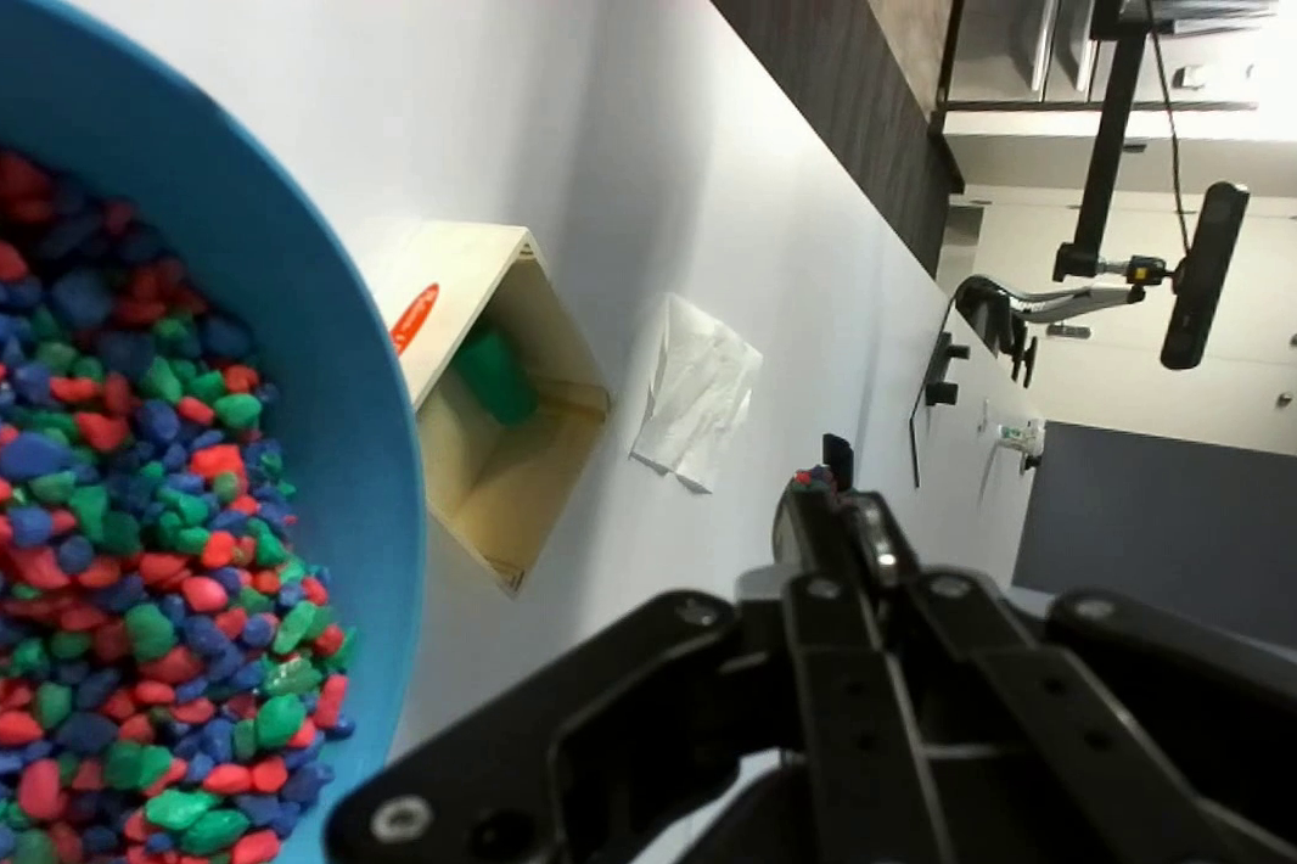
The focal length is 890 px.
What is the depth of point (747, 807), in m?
0.09
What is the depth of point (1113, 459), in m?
3.47
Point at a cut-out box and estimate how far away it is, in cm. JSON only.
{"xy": [466, 271], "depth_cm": 40.4}
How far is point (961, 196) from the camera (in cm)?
503.1
